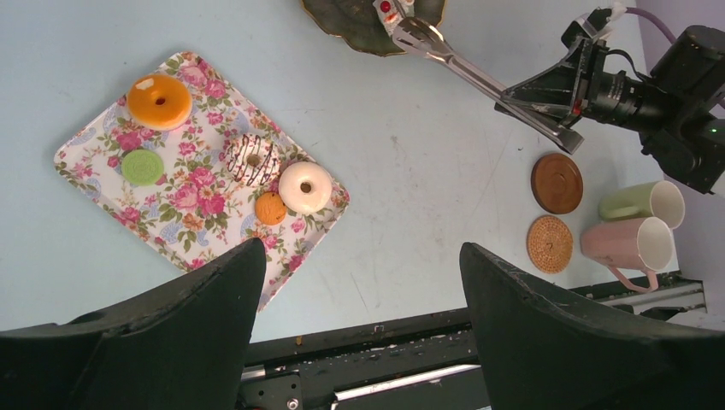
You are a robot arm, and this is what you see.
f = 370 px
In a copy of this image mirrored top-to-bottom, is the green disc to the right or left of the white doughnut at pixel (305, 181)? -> left
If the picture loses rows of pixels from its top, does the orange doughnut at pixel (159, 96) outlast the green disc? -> no
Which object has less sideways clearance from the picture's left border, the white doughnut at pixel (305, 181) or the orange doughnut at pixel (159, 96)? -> the orange doughnut
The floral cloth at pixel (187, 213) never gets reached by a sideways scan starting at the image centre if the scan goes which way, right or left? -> right
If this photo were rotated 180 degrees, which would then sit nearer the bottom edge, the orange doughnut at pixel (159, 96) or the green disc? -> the orange doughnut
